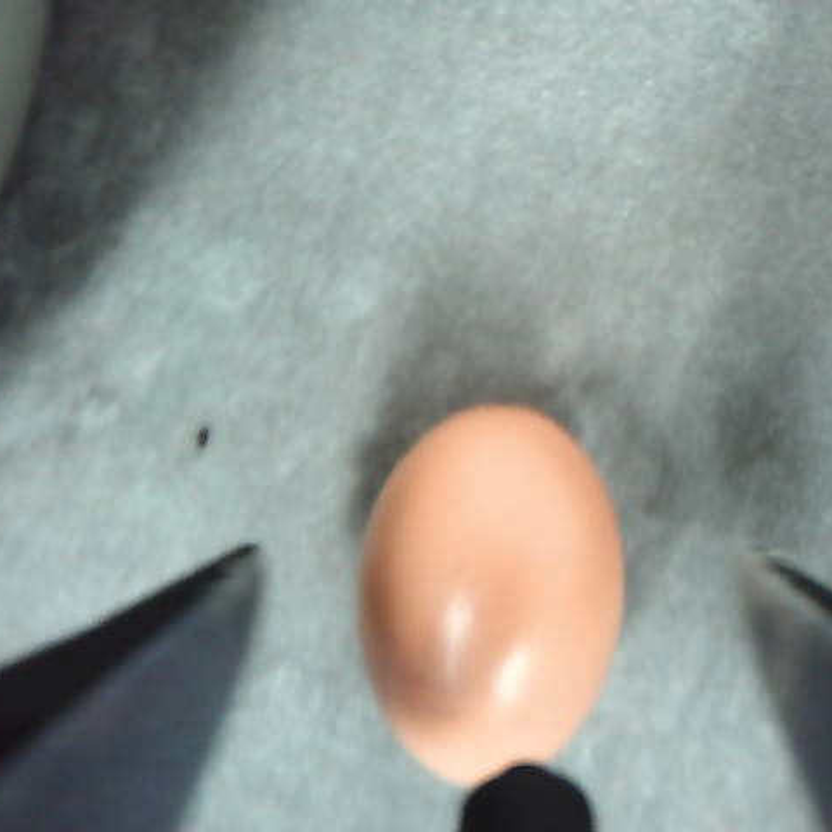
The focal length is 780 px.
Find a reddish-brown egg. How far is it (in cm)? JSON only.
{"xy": [489, 591], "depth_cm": 11.4}
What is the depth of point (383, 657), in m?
0.120
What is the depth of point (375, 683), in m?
0.124
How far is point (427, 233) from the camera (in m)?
0.150
